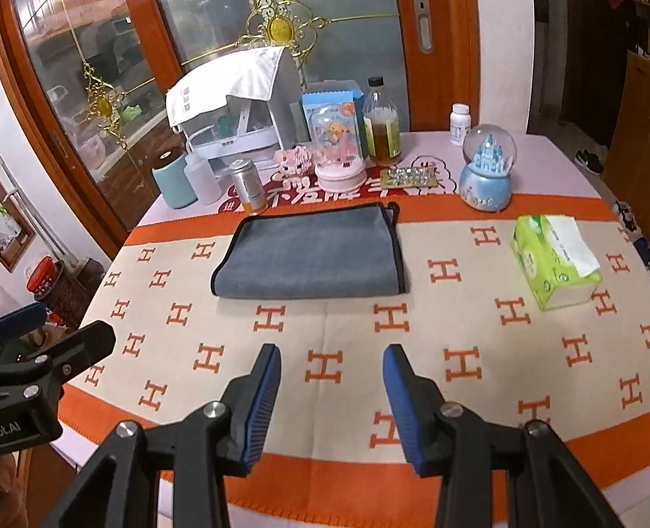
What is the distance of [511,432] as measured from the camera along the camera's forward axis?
0.220ft

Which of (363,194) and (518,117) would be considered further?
(518,117)

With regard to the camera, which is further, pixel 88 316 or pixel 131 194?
pixel 131 194

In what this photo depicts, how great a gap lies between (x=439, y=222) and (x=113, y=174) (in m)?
1.40

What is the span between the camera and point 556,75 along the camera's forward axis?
207.9cm

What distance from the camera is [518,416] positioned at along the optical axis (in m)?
0.27

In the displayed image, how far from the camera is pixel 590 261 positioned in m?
0.30

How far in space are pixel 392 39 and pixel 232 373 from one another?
80.2 centimetres

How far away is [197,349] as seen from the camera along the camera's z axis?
421 millimetres

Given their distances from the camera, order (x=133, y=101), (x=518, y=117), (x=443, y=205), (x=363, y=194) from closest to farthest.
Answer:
(x=443, y=205), (x=363, y=194), (x=518, y=117), (x=133, y=101)

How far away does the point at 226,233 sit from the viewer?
0.60 meters

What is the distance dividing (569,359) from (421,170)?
47.0cm

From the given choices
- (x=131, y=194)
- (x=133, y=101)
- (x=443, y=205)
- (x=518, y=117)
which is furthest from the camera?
(x=131, y=194)

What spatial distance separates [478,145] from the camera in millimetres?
445

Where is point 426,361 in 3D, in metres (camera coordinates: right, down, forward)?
(0.125, 0.119, 0.345)

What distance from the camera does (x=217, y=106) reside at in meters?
0.57

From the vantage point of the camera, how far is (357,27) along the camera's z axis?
58.3cm

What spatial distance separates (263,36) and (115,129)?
66.5 cm

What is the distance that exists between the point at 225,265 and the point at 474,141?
47.8cm

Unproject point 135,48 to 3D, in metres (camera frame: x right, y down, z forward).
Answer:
(-0.637, -0.725, 0.669)

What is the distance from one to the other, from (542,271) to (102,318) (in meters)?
0.79

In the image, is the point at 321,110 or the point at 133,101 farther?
the point at 133,101

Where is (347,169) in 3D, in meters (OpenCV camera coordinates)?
(0.045, -0.187, 0.583)
